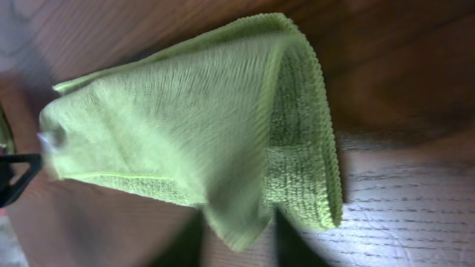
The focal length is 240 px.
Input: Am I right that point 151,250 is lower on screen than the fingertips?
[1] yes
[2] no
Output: 1
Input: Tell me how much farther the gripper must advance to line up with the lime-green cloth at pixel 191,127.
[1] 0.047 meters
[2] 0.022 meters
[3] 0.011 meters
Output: 1
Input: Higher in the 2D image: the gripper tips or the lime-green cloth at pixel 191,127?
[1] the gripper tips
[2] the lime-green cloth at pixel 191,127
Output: 2
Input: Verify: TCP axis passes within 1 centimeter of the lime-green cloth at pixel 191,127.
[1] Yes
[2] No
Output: 2
